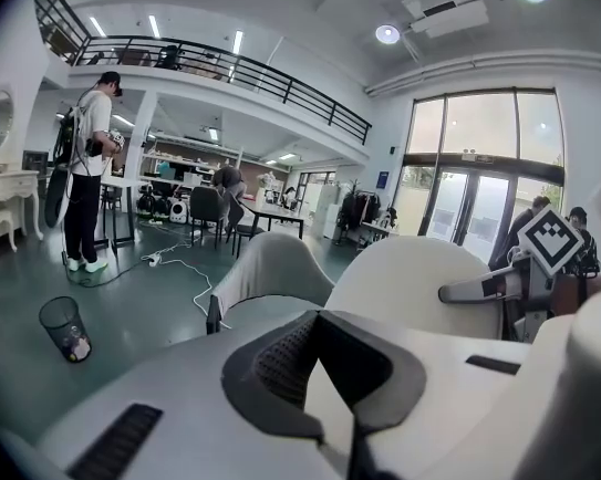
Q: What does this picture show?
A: A bright, high-ceilinged room with an upper balcony, tables, chairs and several people, seen past a dark gripper in the foreground.
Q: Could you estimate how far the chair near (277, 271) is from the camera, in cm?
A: 69 cm.
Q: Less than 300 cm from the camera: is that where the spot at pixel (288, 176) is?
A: No.
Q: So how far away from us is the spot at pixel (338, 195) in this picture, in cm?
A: 477 cm.
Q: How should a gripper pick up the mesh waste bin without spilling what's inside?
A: Grip it by the rim and lift it slowly, keeping it upright.
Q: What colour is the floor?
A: Dark green
